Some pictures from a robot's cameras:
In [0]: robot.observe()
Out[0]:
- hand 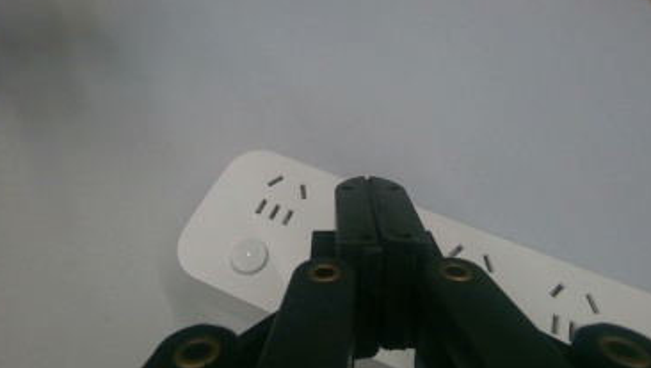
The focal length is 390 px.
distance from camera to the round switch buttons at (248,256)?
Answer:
About 15.7 cm.
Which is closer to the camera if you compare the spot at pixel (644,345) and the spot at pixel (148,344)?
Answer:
The spot at pixel (644,345).
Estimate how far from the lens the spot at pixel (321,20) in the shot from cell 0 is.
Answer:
About 29.7 cm.
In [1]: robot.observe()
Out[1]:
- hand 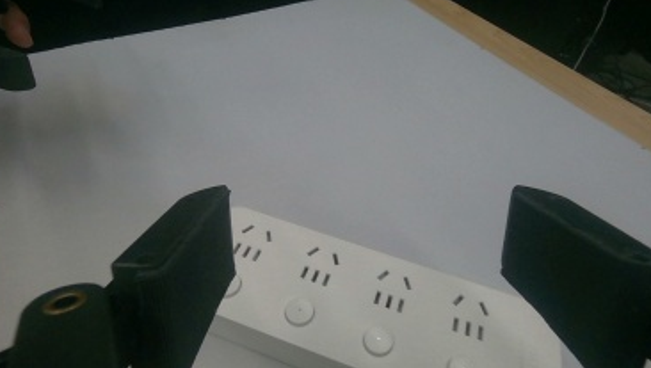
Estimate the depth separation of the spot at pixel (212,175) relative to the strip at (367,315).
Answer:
About 10.4 cm.
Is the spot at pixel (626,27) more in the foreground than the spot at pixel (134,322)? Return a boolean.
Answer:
False
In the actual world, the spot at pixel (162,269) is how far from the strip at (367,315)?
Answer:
About 15.8 cm.
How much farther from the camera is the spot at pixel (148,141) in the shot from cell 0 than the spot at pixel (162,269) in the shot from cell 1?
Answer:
16.6 cm.
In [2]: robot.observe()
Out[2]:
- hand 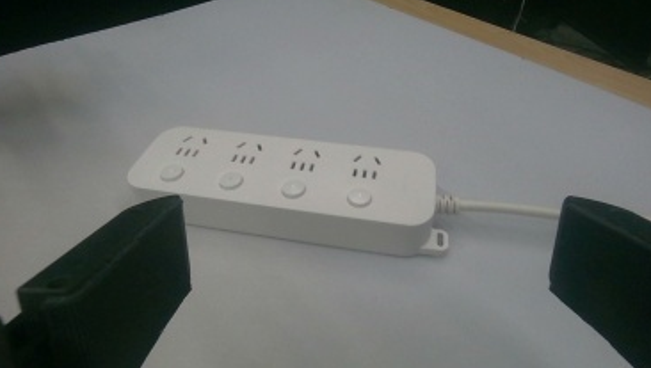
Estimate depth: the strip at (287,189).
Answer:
About 24.6 cm.
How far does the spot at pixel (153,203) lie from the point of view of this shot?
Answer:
About 8.5 cm.
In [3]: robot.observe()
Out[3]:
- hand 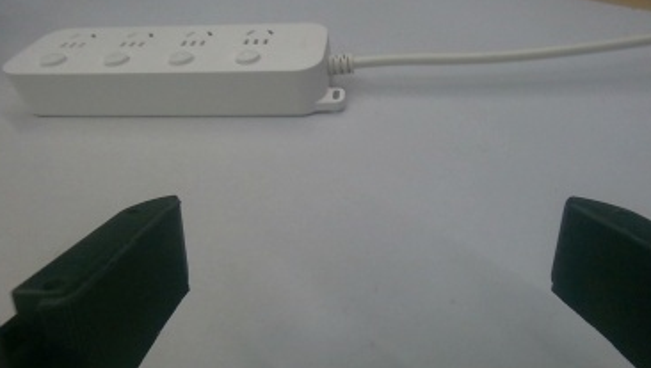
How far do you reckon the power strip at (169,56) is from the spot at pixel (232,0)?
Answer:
About 18.8 cm.
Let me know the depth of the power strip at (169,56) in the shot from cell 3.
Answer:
About 24.2 cm.
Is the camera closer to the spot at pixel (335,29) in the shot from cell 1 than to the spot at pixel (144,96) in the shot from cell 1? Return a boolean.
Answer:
False
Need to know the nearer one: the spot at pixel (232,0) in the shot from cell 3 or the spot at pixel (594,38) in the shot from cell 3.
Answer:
The spot at pixel (594,38) in the shot from cell 3.
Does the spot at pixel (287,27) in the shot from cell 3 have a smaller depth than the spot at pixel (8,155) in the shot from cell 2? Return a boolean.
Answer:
True
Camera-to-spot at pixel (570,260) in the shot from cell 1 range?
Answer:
About 7.6 cm.
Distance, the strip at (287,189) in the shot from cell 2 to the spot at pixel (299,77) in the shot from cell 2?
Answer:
About 20.5 cm.
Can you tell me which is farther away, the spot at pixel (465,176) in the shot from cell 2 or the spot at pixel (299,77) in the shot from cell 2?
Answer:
The spot at pixel (299,77) in the shot from cell 2.
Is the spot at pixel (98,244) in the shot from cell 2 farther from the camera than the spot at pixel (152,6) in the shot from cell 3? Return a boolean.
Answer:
False
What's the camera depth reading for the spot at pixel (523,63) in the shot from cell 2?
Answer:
About 42.9 cm.
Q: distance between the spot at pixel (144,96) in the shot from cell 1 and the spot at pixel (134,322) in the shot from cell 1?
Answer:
About 35.6 cm.
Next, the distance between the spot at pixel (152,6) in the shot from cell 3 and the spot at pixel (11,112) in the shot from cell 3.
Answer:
About 19.3 cm.
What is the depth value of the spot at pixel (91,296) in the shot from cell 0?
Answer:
About 17.7 cm.
